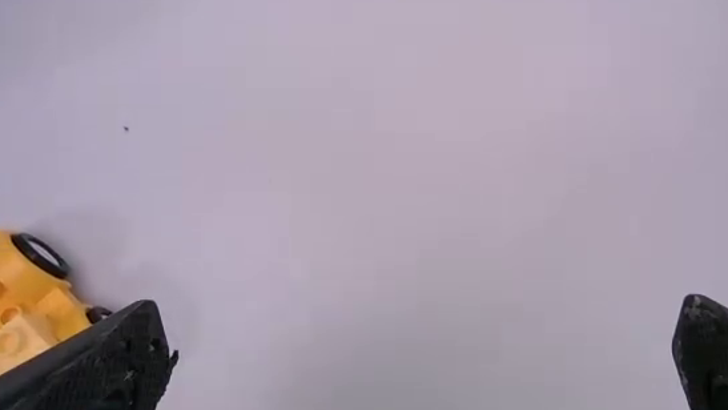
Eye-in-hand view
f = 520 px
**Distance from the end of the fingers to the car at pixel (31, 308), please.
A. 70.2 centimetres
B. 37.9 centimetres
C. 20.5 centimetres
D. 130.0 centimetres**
C

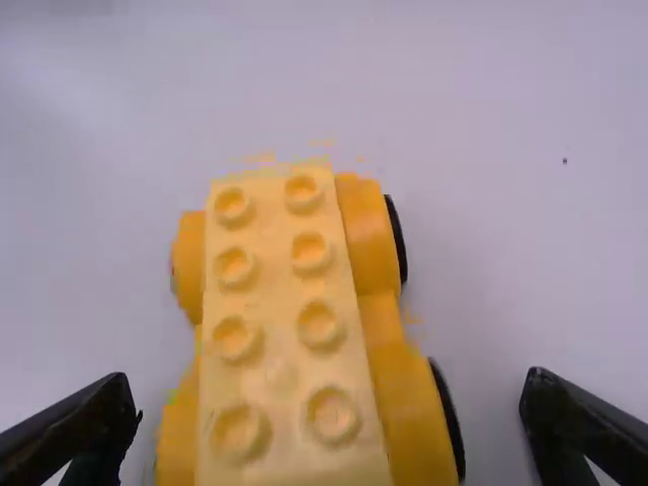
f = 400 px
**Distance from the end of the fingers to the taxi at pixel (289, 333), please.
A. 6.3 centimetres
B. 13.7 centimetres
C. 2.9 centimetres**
C

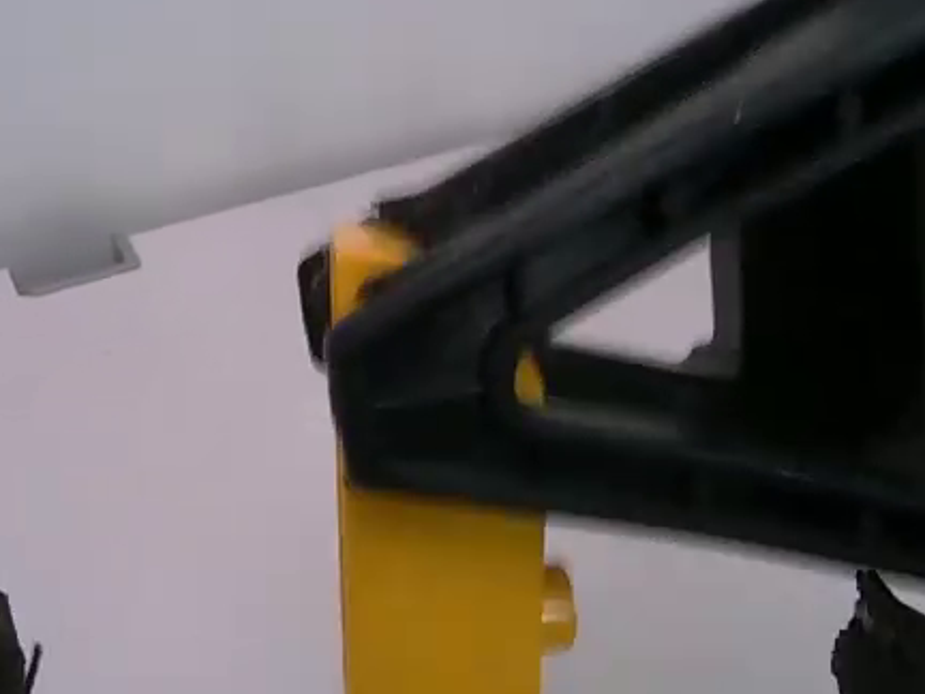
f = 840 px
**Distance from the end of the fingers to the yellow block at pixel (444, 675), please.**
0.7 centimetres

